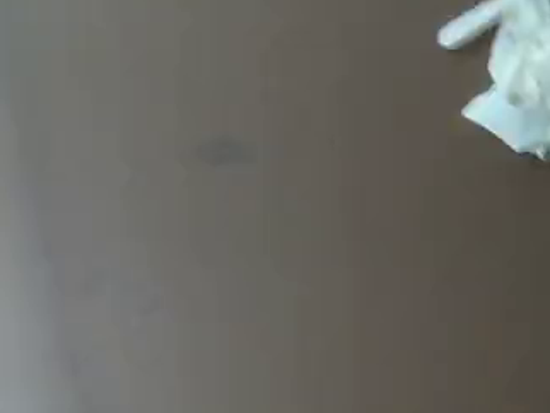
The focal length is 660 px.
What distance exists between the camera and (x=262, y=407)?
1.944ft

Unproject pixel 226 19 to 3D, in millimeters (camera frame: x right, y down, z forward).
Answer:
(-43, -164, 592)

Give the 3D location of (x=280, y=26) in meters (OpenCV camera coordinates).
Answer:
(0.006, -0.158, 0.590)

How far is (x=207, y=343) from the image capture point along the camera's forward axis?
1.948 ft

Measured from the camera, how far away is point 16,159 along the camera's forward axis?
59.8 cm

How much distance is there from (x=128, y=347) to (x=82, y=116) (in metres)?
0.211

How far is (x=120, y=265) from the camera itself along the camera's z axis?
23.46 inches

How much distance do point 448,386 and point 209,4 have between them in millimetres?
402

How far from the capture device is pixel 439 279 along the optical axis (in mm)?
587

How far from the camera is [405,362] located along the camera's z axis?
588mm

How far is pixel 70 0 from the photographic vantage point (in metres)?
0.596

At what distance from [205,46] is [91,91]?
109 millimetres

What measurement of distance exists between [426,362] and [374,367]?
4.6cm

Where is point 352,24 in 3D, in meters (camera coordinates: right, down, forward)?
(0.068, -0.159, 0.588)

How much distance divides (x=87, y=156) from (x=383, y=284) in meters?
0.288

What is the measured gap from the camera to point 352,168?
589mm

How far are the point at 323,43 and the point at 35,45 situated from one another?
25.6 centimetres

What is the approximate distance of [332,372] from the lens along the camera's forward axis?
1.936ft
